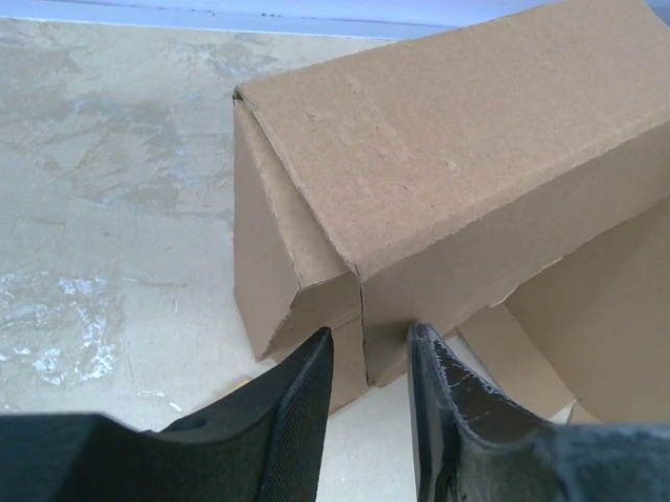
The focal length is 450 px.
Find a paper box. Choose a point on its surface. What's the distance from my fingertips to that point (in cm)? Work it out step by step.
Where the fingertips would meet: at (376, 331), depth ≈ 14.8 cm
Paper box: at (448, 153), depth ≈ 13.7 cm
Ahead = object depth − fingertip depth = 13.7 − 14.8 = -1.1 cm
Right of the fingertips ≈ 2.2 cm
Down from the fingertips ≈ -5.6 cm
Total distance = √(ahead² + right² + down²) = √((-1.1)² + 2.2² + (-5.6)²) = 6.1 cm
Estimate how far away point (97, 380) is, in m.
0.309
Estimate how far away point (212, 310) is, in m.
0.346
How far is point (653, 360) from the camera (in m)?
0.307
